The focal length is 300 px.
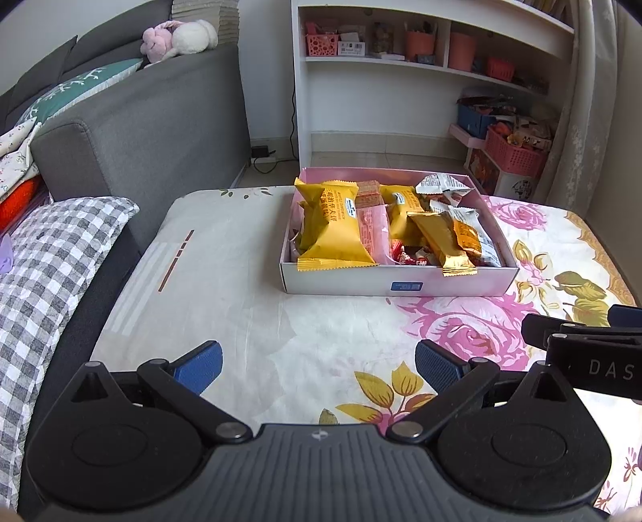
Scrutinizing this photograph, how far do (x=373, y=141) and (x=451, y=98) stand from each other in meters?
0.41

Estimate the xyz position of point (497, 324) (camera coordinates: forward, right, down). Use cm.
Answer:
(27.7, 19.2, 5.4)

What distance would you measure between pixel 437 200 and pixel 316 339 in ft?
0.80

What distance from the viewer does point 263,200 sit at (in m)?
0.43

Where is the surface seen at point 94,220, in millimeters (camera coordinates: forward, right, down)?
(332, -317, -75)

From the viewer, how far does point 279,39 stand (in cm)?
84.8

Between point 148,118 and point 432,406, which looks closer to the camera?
point 432,406

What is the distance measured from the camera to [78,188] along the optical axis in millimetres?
378

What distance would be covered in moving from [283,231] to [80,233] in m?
0.29

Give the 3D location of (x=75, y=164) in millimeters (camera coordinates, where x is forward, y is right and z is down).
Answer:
(346, -402, -180)

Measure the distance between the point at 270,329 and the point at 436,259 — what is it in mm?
182

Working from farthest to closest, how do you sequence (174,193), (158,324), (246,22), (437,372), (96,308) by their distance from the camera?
(246,22)
(174,193)
(96,308)
(158,324)
(437,372)

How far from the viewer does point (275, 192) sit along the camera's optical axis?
1.462 feet

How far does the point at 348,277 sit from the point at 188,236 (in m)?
0.23

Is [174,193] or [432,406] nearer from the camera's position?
[432,406]

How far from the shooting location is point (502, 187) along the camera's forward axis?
2.978 feet

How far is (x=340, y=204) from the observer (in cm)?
28.4

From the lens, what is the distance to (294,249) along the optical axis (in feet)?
1.03

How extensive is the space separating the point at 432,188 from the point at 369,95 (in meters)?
0.93

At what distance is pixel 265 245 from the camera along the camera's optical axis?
0.37 meters

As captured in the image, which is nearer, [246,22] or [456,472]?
[456,472]

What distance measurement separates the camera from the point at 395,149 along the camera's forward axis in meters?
1.22

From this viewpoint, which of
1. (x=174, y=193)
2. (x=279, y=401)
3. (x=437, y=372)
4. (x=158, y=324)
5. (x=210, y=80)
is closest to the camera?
(x=437, y=372)
